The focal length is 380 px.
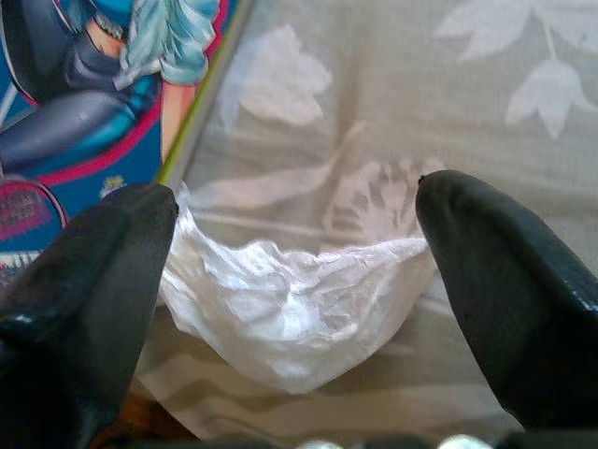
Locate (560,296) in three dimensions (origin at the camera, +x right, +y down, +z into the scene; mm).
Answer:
(39, 11, 56)

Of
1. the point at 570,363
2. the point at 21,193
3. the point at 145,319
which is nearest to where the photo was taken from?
the point at 570,363

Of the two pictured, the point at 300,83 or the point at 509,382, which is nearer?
the point at 509,382

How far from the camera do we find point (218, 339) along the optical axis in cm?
11.5

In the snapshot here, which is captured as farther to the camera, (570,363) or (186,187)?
(186,187)

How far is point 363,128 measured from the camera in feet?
0.424

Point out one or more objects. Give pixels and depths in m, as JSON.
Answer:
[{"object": "crumpled white tissue", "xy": [281, 319], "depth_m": 0.112}]

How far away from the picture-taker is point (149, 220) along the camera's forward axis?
0.264 ft

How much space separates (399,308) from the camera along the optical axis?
0.116 metres

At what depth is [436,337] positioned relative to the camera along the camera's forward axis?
114mm

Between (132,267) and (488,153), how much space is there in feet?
0.363

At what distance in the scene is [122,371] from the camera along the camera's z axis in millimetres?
71

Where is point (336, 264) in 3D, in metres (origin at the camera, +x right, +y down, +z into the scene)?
(0.012, 0.013, 0.116)

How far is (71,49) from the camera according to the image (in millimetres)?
124

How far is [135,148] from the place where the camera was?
0.124 m

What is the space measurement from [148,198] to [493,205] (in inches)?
2.82

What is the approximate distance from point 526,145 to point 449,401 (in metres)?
0.085

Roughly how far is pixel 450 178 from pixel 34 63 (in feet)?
0.443
